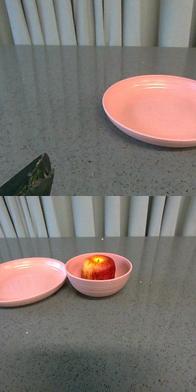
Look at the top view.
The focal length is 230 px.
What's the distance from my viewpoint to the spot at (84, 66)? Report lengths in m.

About 0.57 metres.

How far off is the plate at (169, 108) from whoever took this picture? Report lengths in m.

About 0.36 metres.

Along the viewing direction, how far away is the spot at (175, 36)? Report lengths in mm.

About 686 millimetres.

